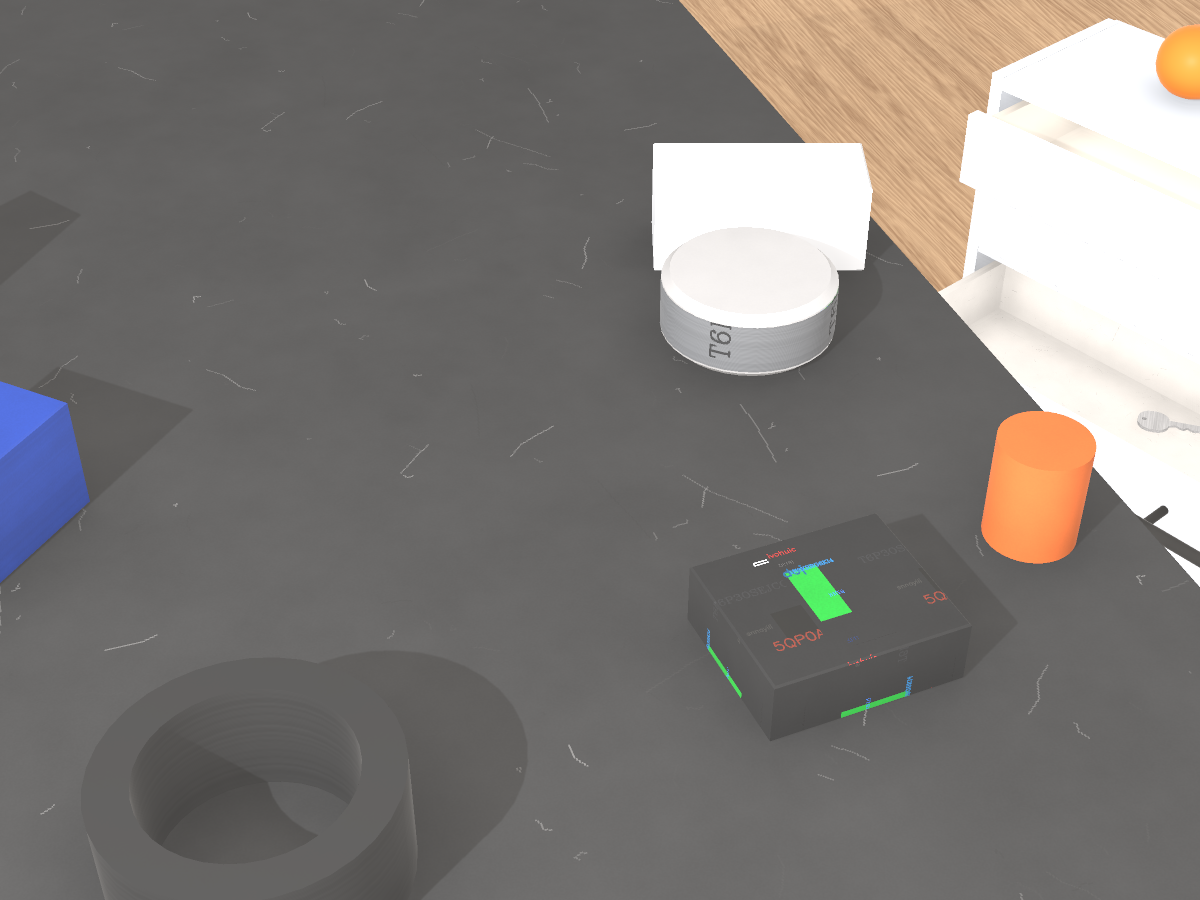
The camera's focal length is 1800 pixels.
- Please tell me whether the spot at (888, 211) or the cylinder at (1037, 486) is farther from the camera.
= spot at (888, 211)
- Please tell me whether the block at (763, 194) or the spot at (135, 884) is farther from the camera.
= block at (763, 194)
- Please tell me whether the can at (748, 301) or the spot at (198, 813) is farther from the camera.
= can at (748, 301)
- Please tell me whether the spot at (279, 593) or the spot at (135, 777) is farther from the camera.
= spot at (279, 593)
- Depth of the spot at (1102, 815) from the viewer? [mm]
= 641
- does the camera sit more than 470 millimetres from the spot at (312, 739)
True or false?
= True
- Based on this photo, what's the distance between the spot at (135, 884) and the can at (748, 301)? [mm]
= 405
